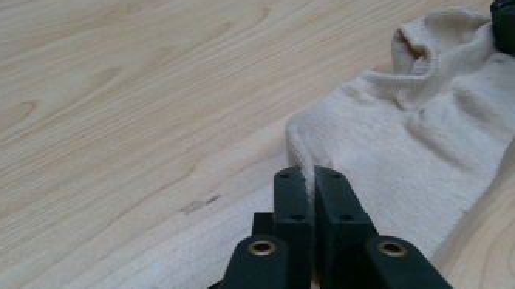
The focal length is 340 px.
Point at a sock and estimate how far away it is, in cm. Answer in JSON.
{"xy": [412, 129], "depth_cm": 15.9}
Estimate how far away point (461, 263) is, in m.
0.145
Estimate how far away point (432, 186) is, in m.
0.135
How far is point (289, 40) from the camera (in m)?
0.230
